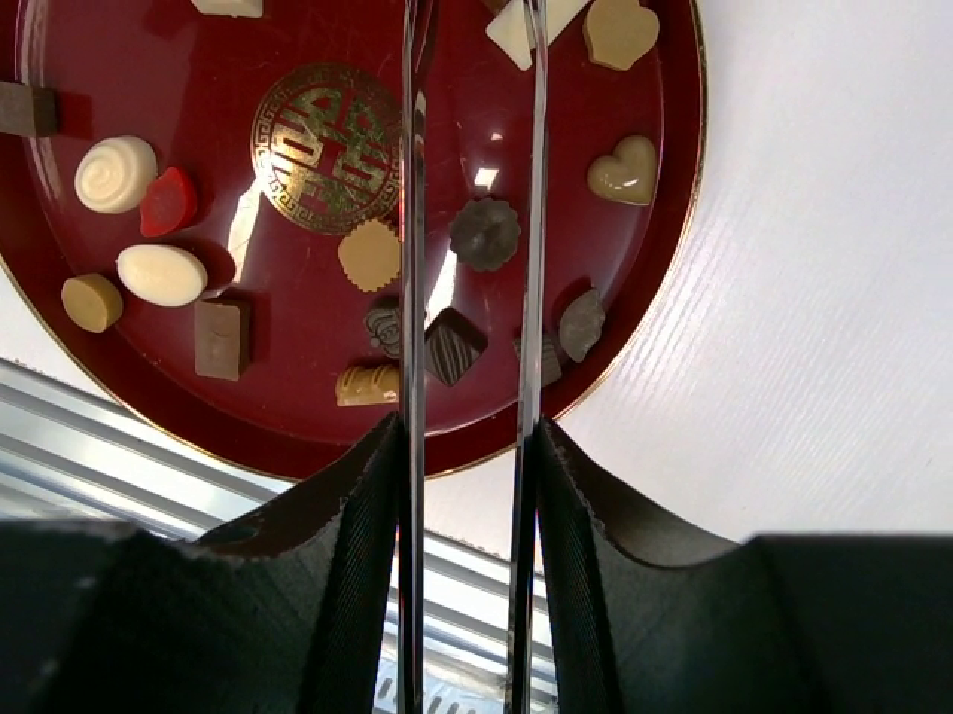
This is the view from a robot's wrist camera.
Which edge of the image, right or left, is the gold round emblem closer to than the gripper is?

Left.

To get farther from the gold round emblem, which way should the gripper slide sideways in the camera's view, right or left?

Right.

